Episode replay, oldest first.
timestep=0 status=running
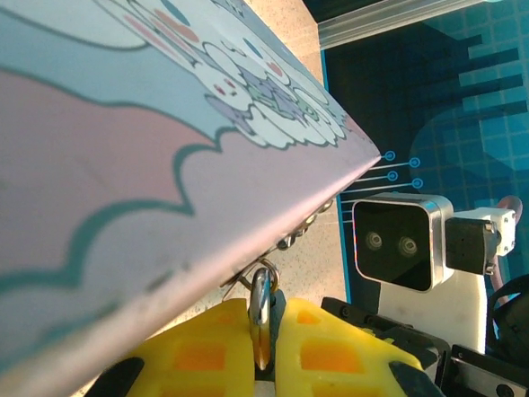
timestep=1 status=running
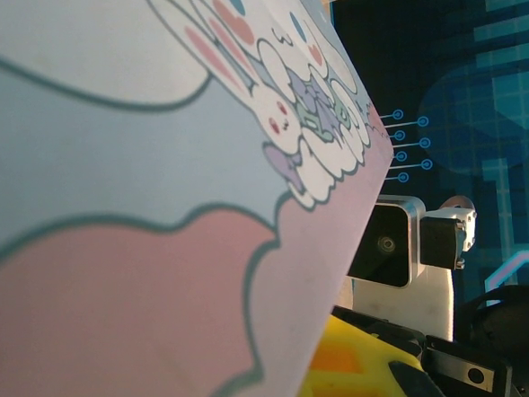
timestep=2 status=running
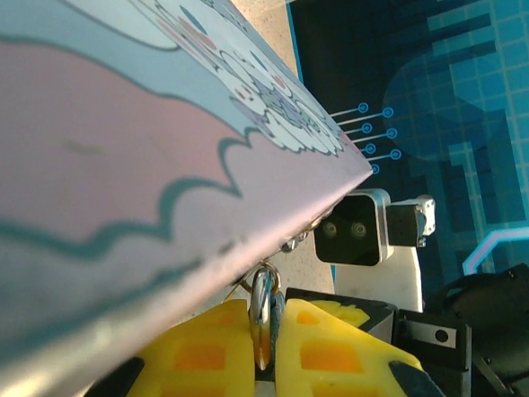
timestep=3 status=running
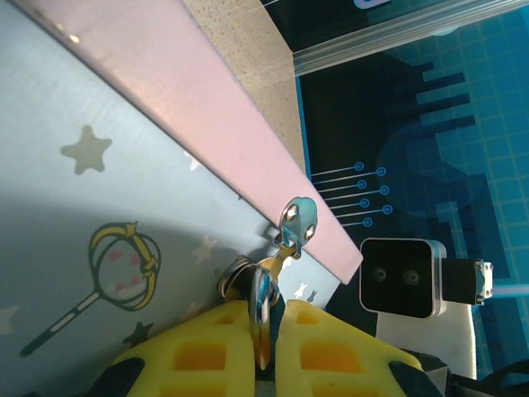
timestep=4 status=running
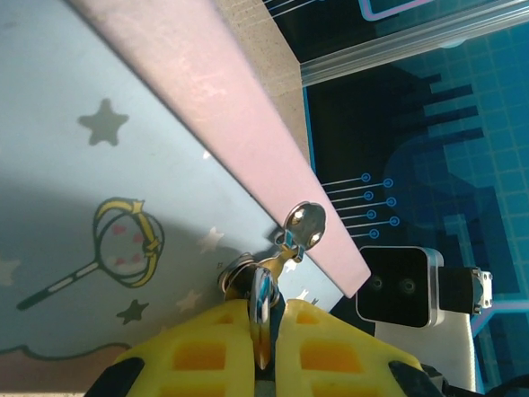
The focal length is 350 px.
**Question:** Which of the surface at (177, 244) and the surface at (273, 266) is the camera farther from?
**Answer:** The surface at (273, 266), I'd say.

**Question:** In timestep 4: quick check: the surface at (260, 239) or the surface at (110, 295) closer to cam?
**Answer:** The surface at (110, 295) sits closer.

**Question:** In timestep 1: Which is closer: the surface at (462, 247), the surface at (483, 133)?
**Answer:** The nearer one is the surface at (462, 247).

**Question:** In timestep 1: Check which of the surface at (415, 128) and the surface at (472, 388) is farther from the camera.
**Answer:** Farther: the surface at (415, 128)

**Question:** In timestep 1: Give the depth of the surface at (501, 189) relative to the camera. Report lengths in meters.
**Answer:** 0.549 metres.

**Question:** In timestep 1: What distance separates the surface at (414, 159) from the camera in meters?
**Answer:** 0.600 metres, roughly.

